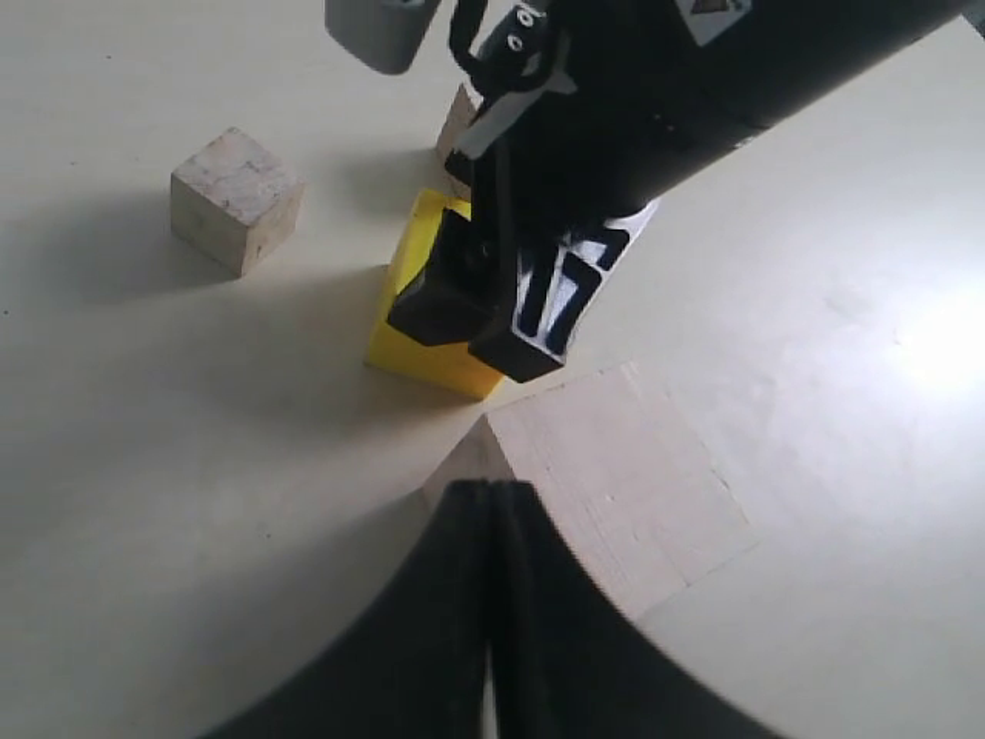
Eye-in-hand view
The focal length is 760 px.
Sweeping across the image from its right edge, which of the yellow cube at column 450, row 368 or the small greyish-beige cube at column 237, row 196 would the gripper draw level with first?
the yellow cube
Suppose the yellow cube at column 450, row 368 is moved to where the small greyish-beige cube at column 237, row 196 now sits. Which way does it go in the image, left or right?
left
